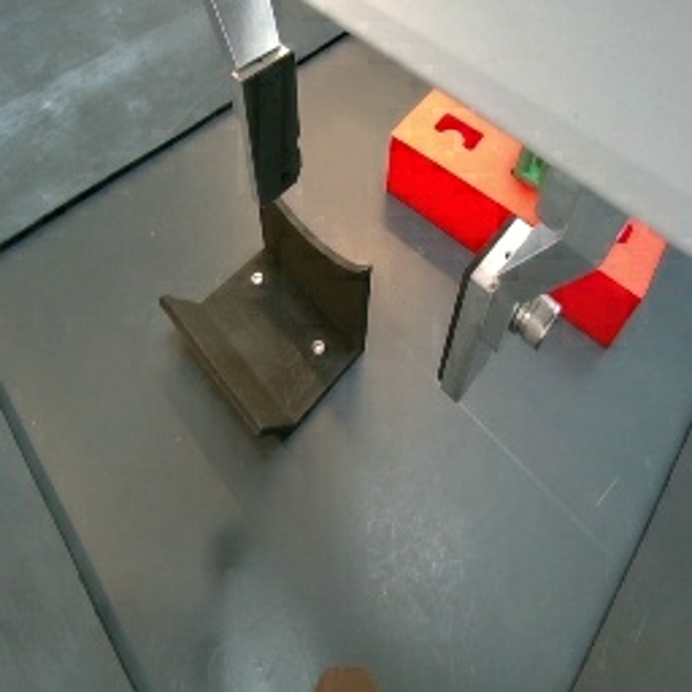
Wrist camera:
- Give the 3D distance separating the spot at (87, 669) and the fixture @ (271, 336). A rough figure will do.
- Straight line: 20 centimetres.
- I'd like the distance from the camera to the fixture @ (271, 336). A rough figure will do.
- Somewhere near 34 centimetres.
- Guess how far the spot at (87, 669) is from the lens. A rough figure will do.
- Roughly 23 centimetres from the viewpoint.
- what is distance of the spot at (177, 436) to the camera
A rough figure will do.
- About 31 centimetres.
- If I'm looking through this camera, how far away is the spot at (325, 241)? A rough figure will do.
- 40 centimetres from the camera.
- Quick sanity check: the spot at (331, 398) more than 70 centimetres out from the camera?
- no
